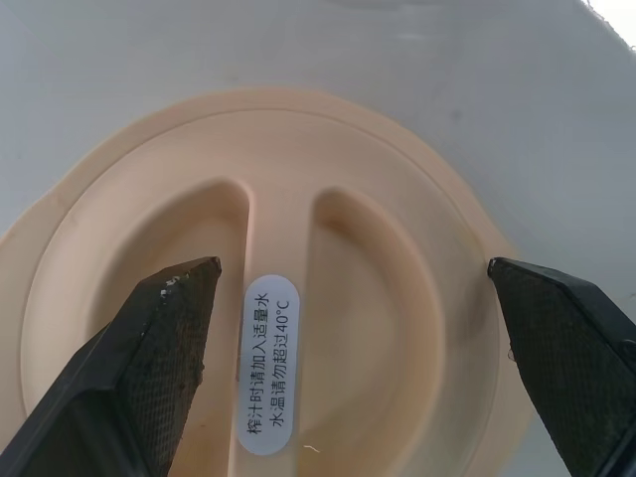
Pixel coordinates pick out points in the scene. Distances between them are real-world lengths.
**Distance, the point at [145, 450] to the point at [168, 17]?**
I'd say 4.9 inches.

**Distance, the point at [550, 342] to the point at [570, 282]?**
I'd say 0.5 inches.

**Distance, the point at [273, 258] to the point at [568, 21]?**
I'd say 4.9 inches.

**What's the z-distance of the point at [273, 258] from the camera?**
Roughly 3.5 inches from the viewpoint.

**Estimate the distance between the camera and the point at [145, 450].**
That's 2.4 inches.

